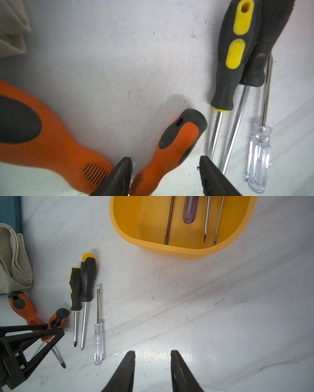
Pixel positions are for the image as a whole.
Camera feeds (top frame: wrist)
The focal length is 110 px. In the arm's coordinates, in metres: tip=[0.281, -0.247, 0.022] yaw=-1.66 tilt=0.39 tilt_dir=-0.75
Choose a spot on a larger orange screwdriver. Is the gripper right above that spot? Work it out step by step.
Larger orange screwdriver: pixel (42, 135)
Going straight down, the gripper lands at: (161, 160)
Gap right in the picture ~ -0.071 m
Gap up in the picture ~ 0.037 m
Picture right, in the arm's axes = (cos(yaw), sin(yaw)) = (cos(-1.66), sin(-1.66)) = (-0.089, -0.996)
Picture up, in the arm's axes = (-sin(yaw), cos(yaw)) = (0.996, -0.089)
Move = gap right * picture right + gap up * picture up = -0.071 * (-0.089, -0.996) + 0.037 * (0.996, -0.089) = (0.043, 0.067) m
Goal = tip + move = (0.281, -0.247) + (0.043, 0.067) = (0.324, -0.180) m
Distance to move = sqrt(0.043**2 + 0.067**2) = 0.080 m
Lined up (within 0.02 m)? 0.080 >= 0.02, so no
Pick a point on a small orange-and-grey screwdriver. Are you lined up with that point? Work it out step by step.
Small orange-and-grey screwdriver: pixel (176, 141)
Going straight down, the gripper lands at: (161, 160)
Gap right in the picture ~ 0.008 m
Gap up in the picture ~ 0.023 m
Picture right, in the arm's axes = (cos(yaw), sin(yaw)) = (cos(-1.66), sin(-1.66)) = (-0.089, -0.996)
Picture up, in the arm's axes = (-sin(yaw), cos(yaw)) = (0.996, -0.089)
Move = gap right * picture right + gap up * picture up = 0.008 * (-0.089, -0.996) + 0.023 * (0.996, -0.089) = (0.022, -0.010) m
Goal = tip + move = (0.281, -0.247) + (0.022, -0.010) = (0.303, -0.257) m
Distance to move = sqrt(0.022**2 + (-0.010)**2) = 0.024 m
Lined up (within 0.02 m)? 0.024 >= 0.02, so no
